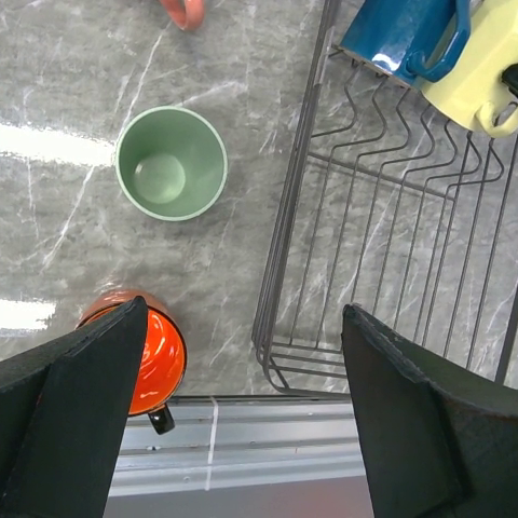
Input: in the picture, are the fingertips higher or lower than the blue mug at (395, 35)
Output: lower
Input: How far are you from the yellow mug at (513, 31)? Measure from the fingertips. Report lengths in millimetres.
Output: 345 mm
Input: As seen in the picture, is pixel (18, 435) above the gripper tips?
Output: no
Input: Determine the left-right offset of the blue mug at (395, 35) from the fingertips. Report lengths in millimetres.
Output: right by 112 mm
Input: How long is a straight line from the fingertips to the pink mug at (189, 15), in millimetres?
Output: 265 mm
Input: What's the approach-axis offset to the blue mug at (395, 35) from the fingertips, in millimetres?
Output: 279 mm
